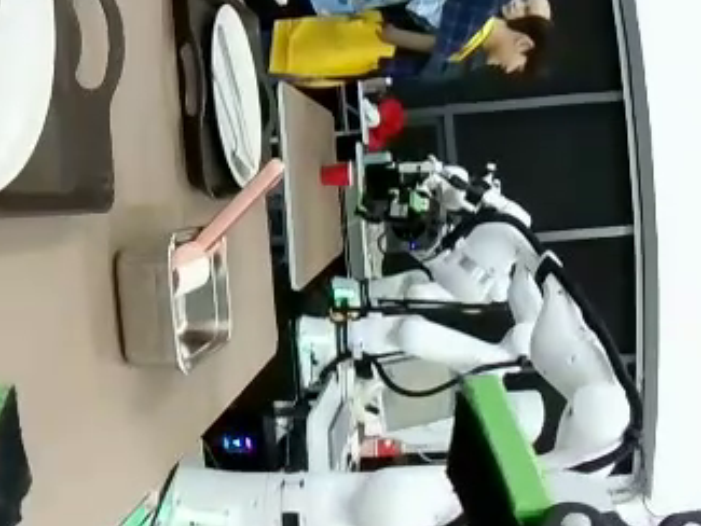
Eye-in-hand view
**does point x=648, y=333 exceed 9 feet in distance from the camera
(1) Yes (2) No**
(1)

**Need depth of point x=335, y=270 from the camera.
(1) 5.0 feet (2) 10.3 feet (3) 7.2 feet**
(2)

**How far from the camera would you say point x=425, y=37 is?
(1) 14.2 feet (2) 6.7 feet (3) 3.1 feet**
(2)

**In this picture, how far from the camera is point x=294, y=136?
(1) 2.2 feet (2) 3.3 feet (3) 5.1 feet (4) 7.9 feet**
(4)

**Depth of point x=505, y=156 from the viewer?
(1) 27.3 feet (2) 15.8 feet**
(2)

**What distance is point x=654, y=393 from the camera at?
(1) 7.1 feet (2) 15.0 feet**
(2)

